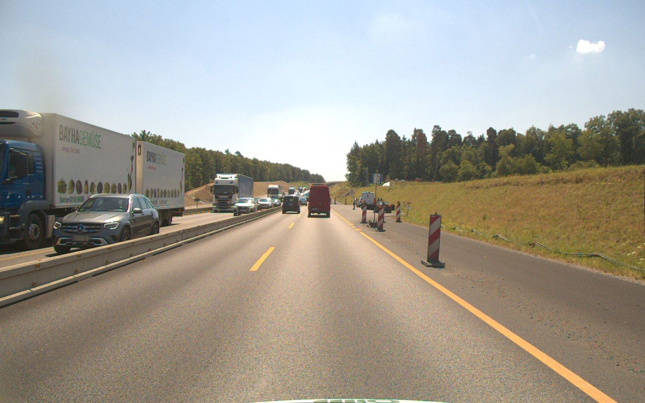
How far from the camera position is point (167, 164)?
29.2 meters

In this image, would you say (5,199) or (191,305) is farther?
(5,199)

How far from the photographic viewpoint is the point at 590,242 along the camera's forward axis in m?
19.6

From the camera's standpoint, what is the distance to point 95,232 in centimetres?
1514

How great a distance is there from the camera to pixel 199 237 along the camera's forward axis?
20459 millimetres

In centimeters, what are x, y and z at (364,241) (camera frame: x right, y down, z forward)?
(139, 156, 2032)

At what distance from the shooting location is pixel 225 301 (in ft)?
27.1

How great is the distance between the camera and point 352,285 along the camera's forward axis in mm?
10023

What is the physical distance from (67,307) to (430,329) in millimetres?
5108

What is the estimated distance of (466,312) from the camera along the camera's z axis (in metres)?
7.64

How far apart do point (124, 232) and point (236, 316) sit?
356 inches

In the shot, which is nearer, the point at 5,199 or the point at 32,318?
the point at 32,318

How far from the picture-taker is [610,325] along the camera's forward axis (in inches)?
273

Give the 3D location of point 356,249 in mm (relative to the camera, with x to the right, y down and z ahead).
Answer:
(935, 1557, 17333)

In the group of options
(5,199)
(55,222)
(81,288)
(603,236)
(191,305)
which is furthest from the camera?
(603,236)

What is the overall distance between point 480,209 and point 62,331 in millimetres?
33570

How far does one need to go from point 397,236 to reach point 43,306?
56.3ft

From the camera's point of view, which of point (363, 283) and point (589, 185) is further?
point (589, 185)

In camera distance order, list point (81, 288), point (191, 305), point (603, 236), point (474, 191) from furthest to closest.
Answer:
point (474, 191) > point (603, 236) > point (81, 288) > point (191, 305)

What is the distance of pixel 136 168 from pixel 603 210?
20.0 metres

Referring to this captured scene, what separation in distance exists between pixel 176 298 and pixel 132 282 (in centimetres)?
214

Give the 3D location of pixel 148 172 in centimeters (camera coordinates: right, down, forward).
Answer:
(-861, -120, 2602)

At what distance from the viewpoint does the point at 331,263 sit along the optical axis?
1340cm
